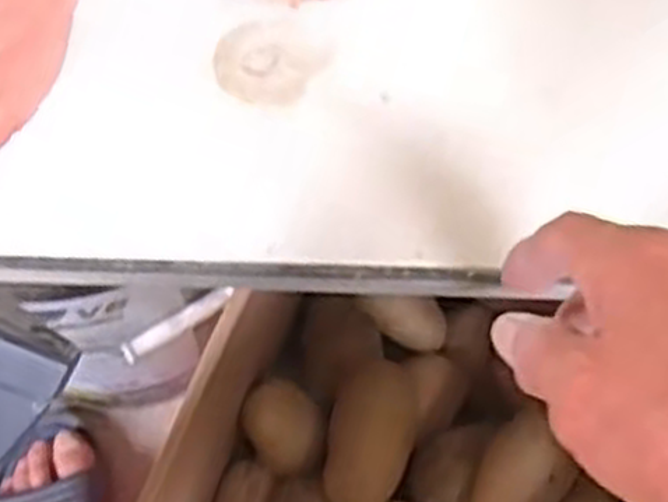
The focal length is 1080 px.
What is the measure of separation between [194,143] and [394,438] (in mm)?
267

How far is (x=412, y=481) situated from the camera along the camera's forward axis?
693mm

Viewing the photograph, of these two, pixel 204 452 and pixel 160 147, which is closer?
pixel 160 147

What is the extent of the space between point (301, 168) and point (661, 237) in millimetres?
187

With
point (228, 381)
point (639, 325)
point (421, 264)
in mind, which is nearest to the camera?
point (639, 325)

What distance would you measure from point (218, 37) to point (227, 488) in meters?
0.339

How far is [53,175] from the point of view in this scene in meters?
0.467

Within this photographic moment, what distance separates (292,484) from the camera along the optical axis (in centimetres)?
69.6

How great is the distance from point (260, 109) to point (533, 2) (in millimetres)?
147

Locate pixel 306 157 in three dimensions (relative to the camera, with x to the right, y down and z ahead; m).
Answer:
(-0.012, -0.042, 0.478)

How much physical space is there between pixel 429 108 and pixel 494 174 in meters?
0.043

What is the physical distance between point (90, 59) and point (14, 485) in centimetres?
41.4

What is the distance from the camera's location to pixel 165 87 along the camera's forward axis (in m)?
0.490

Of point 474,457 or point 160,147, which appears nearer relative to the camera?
point 160,147

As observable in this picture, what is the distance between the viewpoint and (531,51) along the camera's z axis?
1.674ft

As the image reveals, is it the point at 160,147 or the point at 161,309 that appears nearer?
the point at 160,147

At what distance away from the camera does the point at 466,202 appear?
0.474m

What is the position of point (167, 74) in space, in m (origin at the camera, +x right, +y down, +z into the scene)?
(-0.078, -0.082, 0.493)

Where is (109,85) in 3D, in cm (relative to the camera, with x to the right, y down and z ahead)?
(-10.3, -7.6, 48.6)

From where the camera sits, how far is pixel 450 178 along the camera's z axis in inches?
18.82

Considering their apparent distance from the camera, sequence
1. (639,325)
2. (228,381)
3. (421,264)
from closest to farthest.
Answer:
(639,325) < (421,264) < (228,381)

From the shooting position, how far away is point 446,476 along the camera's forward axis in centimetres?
68.8

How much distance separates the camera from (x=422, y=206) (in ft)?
1.550
